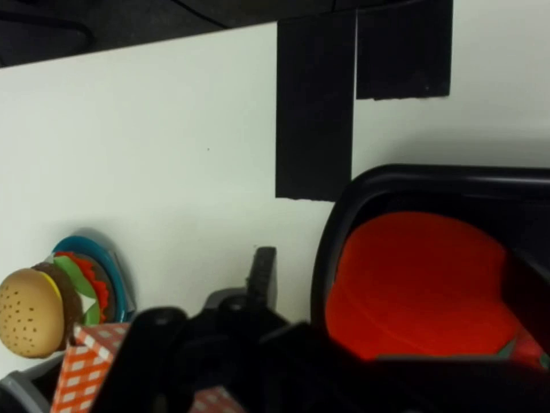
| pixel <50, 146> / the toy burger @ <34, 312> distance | 13.9 centimetres |
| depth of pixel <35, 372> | 31.3 centimetres |
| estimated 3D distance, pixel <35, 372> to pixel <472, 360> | 31.8 centimetres |
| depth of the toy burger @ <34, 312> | 30.3 centimetres |
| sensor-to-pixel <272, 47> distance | 25.2 centimetres |
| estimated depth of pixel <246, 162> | 27.1 centimetres |
